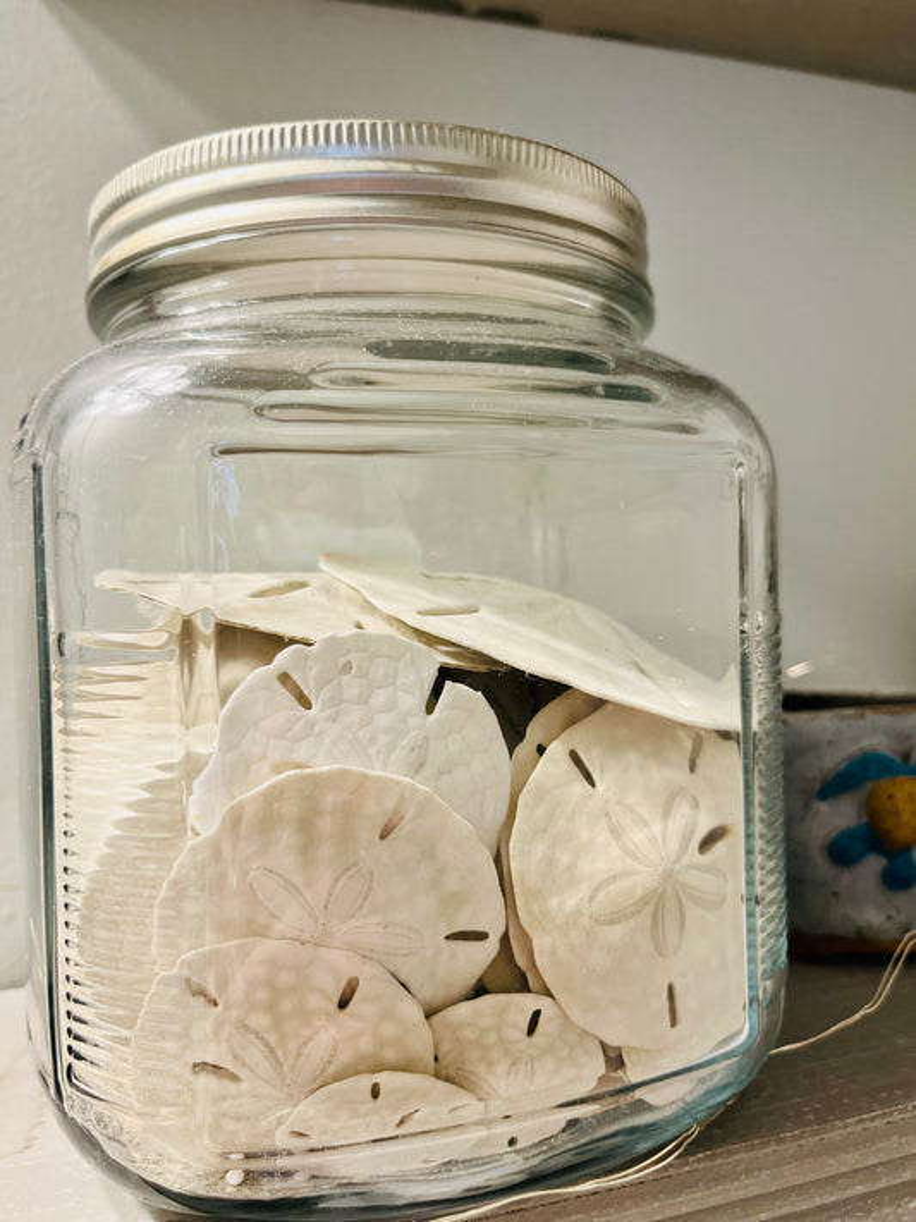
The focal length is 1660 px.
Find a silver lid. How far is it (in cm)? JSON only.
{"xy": [358, 191], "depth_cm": 33.6}
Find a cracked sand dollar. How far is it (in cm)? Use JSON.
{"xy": [543, 638], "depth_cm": 32.6}
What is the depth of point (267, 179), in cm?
33.6
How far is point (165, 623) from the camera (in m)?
0.32
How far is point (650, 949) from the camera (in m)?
0.32
